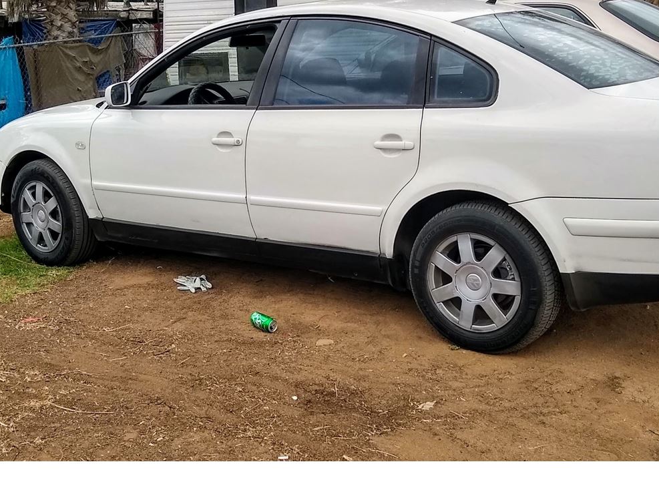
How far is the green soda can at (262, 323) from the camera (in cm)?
421.9
